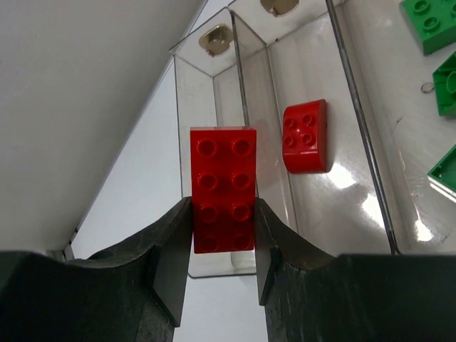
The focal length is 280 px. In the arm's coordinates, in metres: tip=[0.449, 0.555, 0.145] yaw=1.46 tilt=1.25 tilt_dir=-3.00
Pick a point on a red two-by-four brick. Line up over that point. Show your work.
Red two-by-four brick: at (223, 182)
Spot straight below the gripper: (223, 204)
Gap right in the image ≈ 0.011 m
Gap up in the image ≈ 0.008 m
Image right, in the arm's axes = (cos(yaw), sin(yaw)) = (cos(1.46), sin(1.46)) = (0.111, 0.994)
Image up, in the arm's axes = (-sin(yaw), cos(yaw)) = (-0.994, 0.111)
Move = gap right × image right + gap up × image up = 0.011 × (0.111, 0.994) + 0.008 × (-0.994, 0.111) = (-0.007, 0.012) m
New position = tip + move = (0.449, 0.555) + (-0.007, 0.012) = (0.442, 0.567) m
Distance to move = √((-0.007)² + 0.012²) = 0.014 m
Lined up already (within 0.02 m)? 0.014 < 0.02, so yes
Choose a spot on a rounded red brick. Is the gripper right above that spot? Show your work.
Rounded red brick: at (307, 137)
Spot straight below the gripper: (223, 204)
Gap right in the image ≈ 0.015 m
Gap up in the image ≈ 0.063 m
Image right, in the arm's axes = (cos(yaw), sin(yaw)) = (cos(1.46), sin(1.46)) = (0.111, 0.994)
Image up, in the arm's axes = (-sin(yaw), cos(yaw)) = (-0.994, 0.111)
Move = gap right × image right + gap up × image up = 0.015 × (0.111, 0.994) + 0.063 × (-0.994, 0.111) = (-0.061, 0.022) m
New position = tip + move = (0.449, 0.555) + (-0.061, 0.022) = (0.388, 0.577) m
Distance to move = √((-0.061)² + 0.022²) = 0.065 m
Lined up (within 0.02 m)? 0.065 ≥ 0.02, so no
